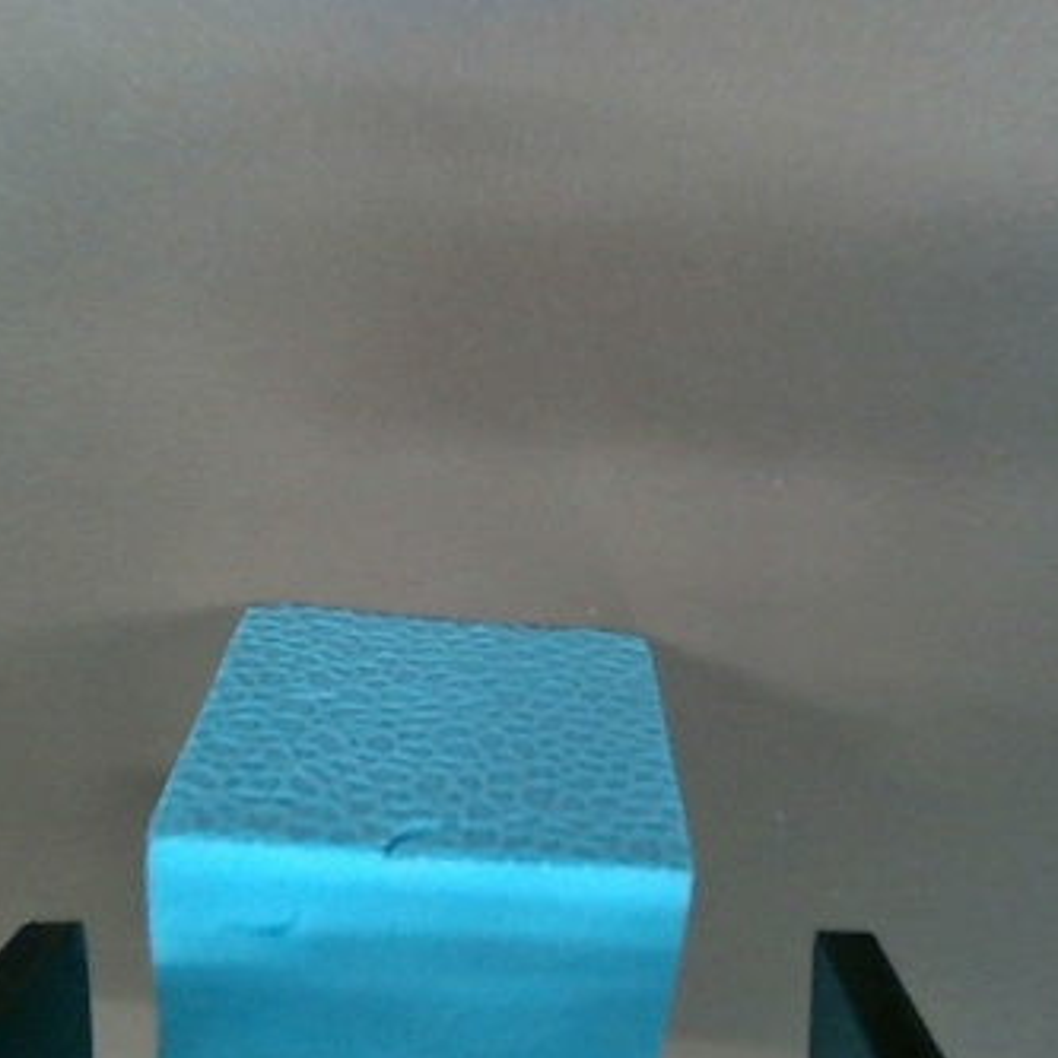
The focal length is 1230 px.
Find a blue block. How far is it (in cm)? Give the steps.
Position in the image: (417, 856)
Edge pixels: (154, 937), (681, 937)
Apparent span = 681 - 154 = 527 px
Physical span ≈ 5.6 cm
Distance = focal length · physical span / apparent span = 1230 · 5.6 / 527 = 13.1 cm
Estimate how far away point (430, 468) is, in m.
0.17
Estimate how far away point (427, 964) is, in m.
0.13
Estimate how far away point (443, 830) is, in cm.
13.4
